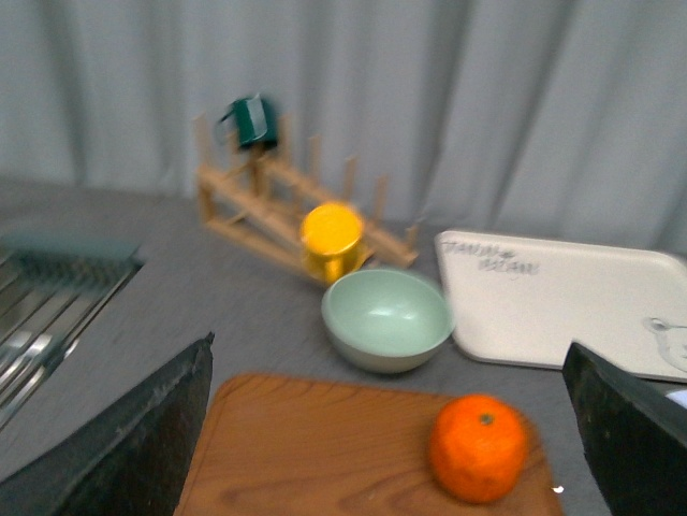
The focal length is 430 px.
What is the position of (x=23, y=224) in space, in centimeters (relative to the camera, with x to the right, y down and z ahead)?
(-46.5, -5.9, 61.6)

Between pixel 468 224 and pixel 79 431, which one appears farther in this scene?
pixel 468 224

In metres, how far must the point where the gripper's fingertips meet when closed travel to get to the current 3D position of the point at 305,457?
0.29

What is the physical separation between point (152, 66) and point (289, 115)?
0.23 meters

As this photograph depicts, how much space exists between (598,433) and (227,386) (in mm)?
358

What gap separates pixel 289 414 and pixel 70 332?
26.2cm

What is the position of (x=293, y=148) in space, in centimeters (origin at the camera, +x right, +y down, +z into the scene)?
(-8.1, -18.8, 69.8)

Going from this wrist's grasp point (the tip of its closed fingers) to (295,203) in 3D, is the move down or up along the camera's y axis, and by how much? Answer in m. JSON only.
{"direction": "up", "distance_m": 0.106}

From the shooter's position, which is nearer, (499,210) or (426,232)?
(426,232)

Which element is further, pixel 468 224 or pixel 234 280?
pixel 468 224

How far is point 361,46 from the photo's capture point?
60.8cm

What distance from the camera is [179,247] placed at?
0.57 m

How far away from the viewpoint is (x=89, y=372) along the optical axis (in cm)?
41.1

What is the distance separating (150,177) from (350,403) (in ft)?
1.82

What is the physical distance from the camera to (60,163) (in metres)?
0.72

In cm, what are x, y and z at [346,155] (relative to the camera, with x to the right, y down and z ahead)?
(0.5, -17.8, 70.0)

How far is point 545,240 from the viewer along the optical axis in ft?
2.16

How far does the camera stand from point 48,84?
0.67 meters

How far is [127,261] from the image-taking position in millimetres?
552

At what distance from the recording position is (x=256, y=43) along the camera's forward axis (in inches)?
24.50

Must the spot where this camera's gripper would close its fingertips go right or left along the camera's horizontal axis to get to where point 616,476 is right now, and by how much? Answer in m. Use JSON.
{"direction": "right", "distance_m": 0.041}

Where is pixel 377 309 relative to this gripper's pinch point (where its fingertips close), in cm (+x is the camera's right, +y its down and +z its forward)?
(2.9, 3.3, 39.4)

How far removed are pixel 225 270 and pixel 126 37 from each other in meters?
0.41

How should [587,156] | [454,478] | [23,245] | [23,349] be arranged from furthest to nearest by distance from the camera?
[587,156]
[23,245]
[23,349]
[454,478]

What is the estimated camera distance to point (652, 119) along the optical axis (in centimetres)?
61.1

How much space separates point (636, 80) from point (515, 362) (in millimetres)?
437

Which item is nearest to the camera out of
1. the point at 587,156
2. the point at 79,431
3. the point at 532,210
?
the point at 79,431
